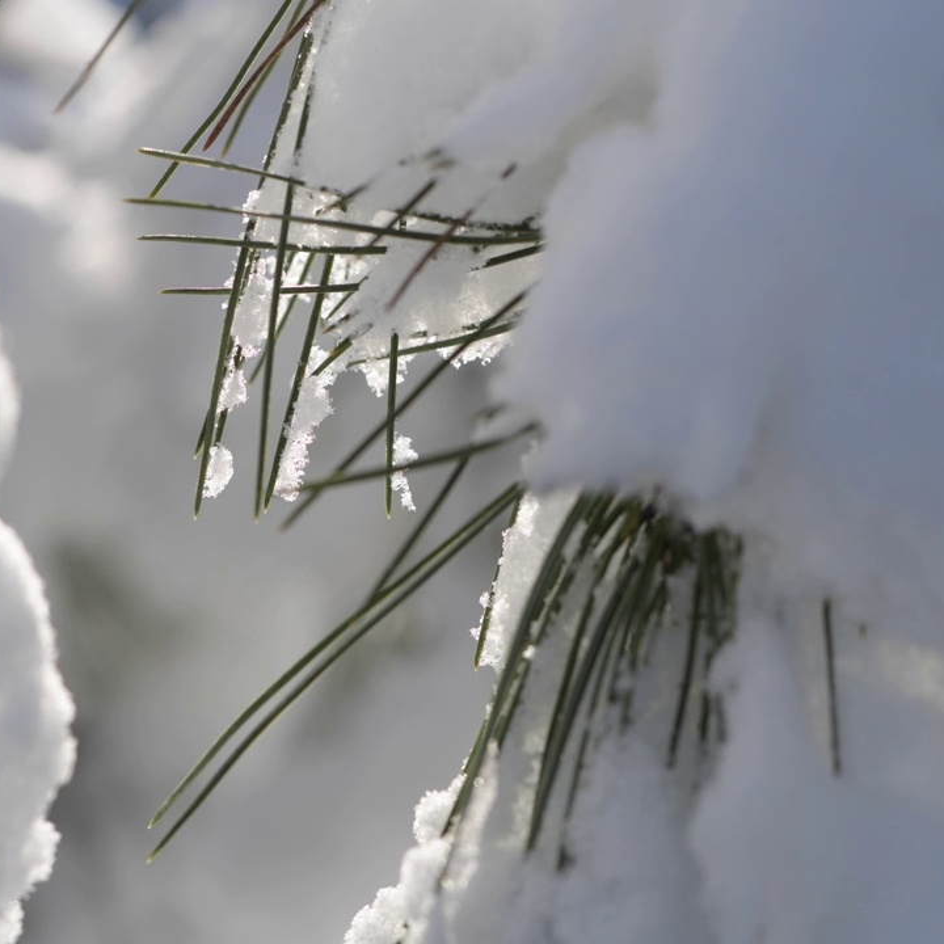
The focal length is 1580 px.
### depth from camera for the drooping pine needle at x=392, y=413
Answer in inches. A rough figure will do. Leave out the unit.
11

